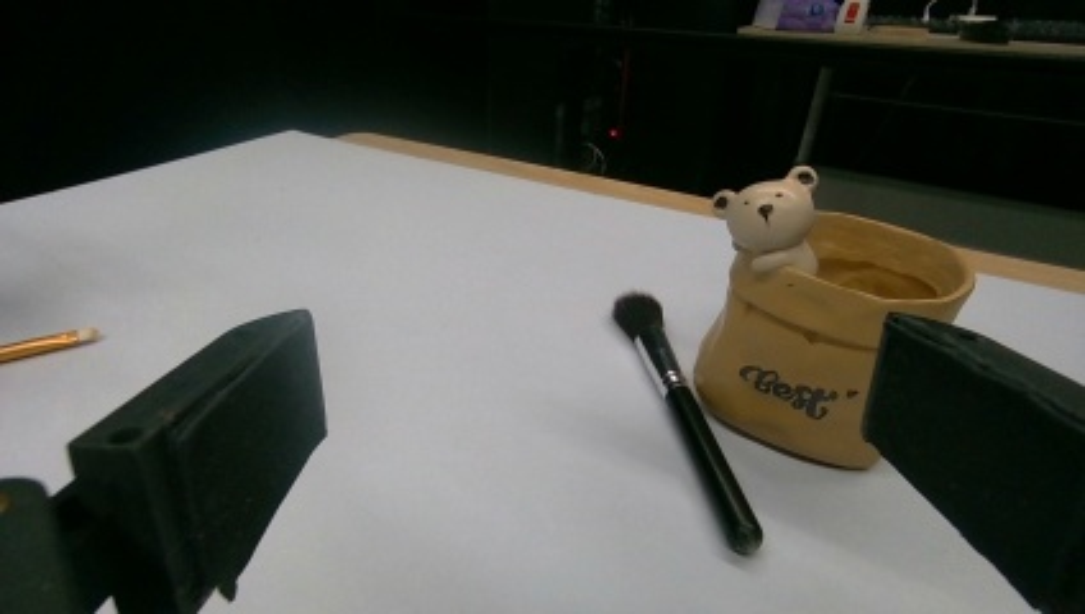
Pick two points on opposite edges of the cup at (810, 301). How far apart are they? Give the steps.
Physical size ~ 10.0 cm
Endpoints: (738, 431), (858, 217)
Size in pixels = sqrt((858 - 738)**2 + (431 - 217)**2) = 245 px
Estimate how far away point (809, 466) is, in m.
0.215
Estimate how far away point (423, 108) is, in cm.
160.9
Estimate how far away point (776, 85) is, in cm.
165.1
